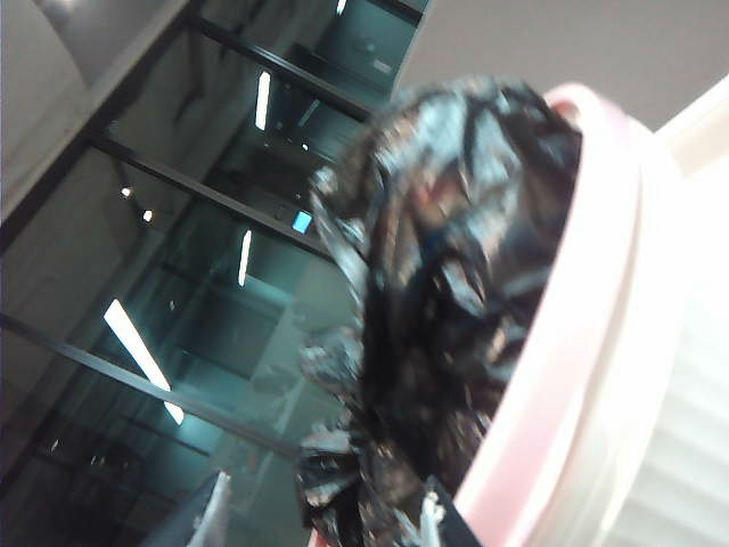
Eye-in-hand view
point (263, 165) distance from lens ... 132.6 inches.
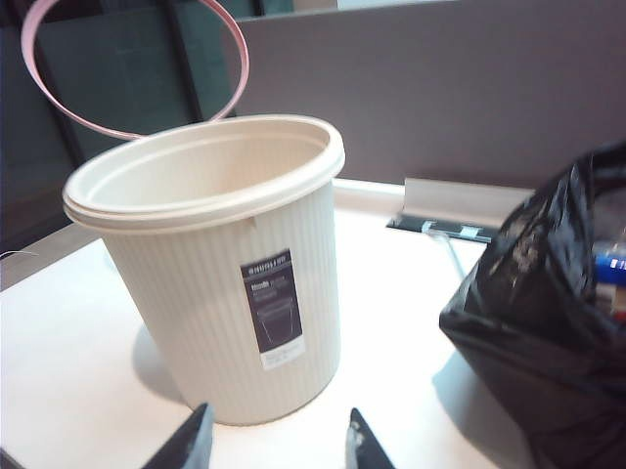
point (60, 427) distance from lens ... 18.9 inches.
